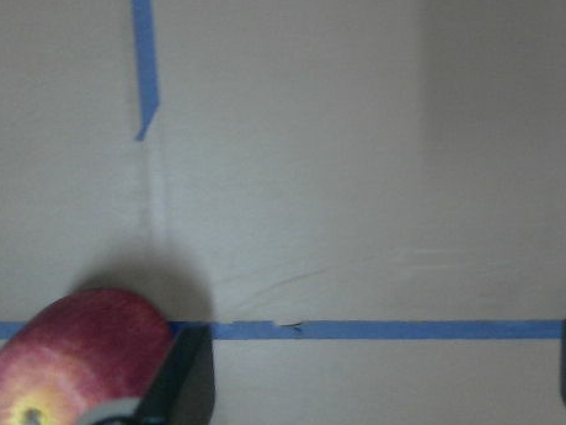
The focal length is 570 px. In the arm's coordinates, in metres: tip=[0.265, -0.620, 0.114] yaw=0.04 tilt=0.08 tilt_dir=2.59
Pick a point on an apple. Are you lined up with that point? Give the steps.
Apple: at (94, 350)
Going straight down, the gripper lands at: (383, 233)
Error right in the picture ≈ -0.129 m
Error up in the picture ≈ -0.042 m
Picture right, in the arm's axes = (cos(yaw), sin(yaw)) = (cos(0.04), sin(0.04)) = (0.999, 0.040)
Picture up, in the arm's axes = (-sin(yaw), cos(yaw)) = (-0.040, 0.999)
Move = error right * picture right + error up * picture up = -0.129 * (0.999, 0.040) + (-0.042) * (-0.040, 0.999) = (-0.127, -0.047) m
Target = tip + move = (0.265, -0.620) + (-0.127, -0.047) = (0.138, -0.667) m
Length of the move = sqrt((-0.127)^2 + (-0.047)^2) = 0.135 m
Lined up (within 0.02 m)? 0.135 >= 0.02, so no
